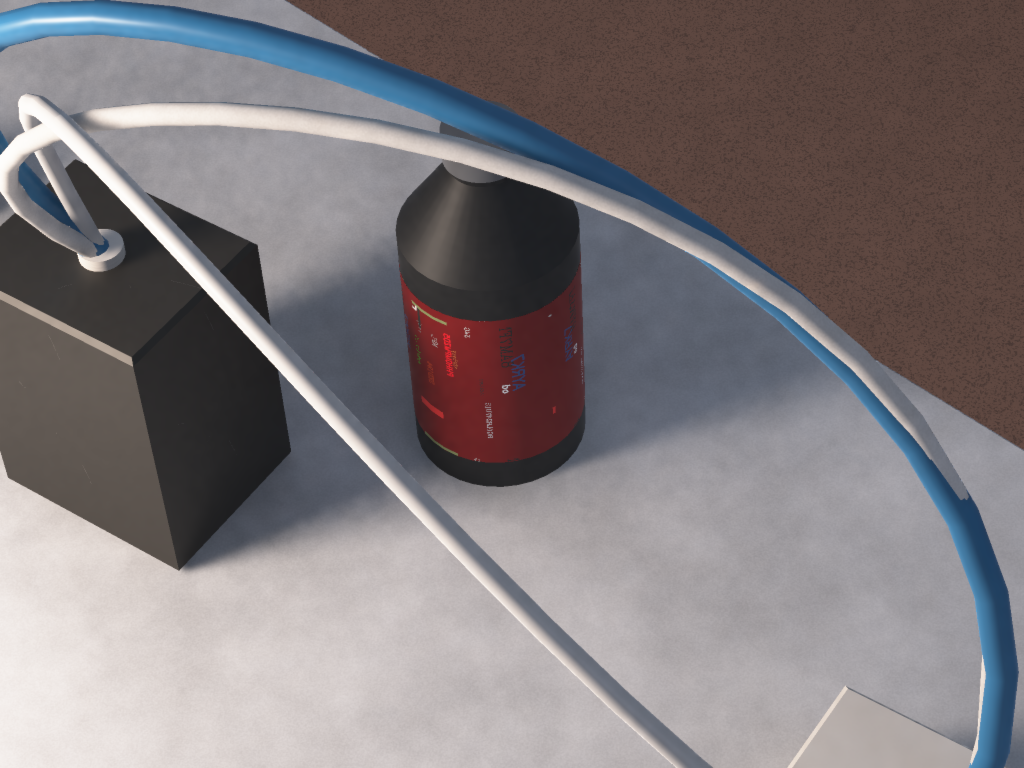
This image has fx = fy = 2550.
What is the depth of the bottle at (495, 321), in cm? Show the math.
Real size ≈ 6.8 cm
Edges: (405, 325), (582, 319)
Size in the image = √((582 − 405)² + (325 − 319)²) = 177 px
Depth = focal length × real size ÷ size in the image = 2550 × 6.8 ÷ 177 = 98.0 cm
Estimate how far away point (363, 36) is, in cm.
215.3
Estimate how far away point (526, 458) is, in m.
1.003
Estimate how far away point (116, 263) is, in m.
0.933
